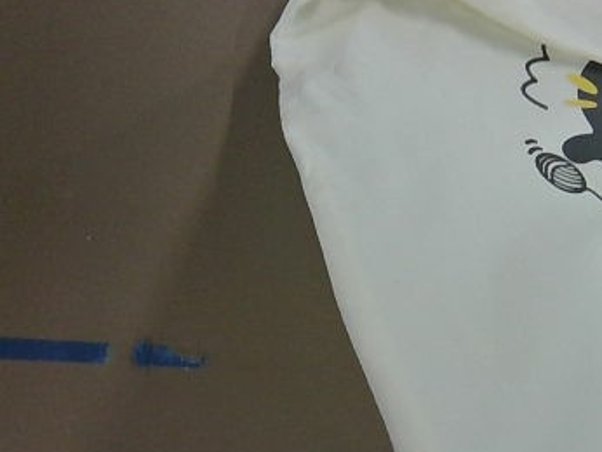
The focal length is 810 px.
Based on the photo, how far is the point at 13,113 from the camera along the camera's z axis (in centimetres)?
41.4

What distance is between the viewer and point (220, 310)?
0.423m

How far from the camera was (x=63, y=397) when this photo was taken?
0.407 meters

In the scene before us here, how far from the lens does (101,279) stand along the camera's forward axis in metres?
0.415

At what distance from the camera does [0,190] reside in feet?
1.345

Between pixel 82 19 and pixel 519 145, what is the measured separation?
0.760 feet

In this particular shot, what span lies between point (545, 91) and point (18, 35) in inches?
10.75

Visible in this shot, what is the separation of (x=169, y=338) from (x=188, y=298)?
0.022 m

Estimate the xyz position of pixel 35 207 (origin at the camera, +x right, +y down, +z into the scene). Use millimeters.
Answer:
(-129, -9, 412)

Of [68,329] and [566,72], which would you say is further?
[566,72]

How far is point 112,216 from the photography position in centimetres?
41.9

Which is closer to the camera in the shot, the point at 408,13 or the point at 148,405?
the point at 148,405

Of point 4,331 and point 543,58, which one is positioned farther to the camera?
point 543,58

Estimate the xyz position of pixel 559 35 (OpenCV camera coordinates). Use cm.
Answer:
(14.4, -10.7, 44.1)

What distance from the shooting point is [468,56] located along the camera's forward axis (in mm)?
436

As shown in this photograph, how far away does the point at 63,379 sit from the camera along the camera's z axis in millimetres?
407

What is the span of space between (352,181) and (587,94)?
148 mm

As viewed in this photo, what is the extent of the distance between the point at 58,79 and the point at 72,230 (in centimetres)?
7.6

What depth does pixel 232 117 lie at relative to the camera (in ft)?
1.413

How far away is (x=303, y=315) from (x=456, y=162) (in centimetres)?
11.3

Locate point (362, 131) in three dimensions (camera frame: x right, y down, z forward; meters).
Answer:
(0.032, -0.049, 0.412)
